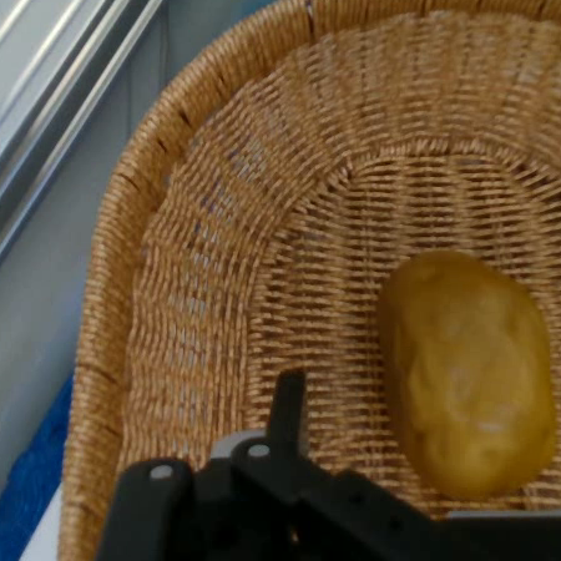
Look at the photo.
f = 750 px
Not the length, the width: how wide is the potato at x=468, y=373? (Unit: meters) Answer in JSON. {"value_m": 0.060}
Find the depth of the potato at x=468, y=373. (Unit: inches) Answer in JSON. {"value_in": 10.3}
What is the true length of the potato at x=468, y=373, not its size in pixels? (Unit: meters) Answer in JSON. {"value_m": 0.093}
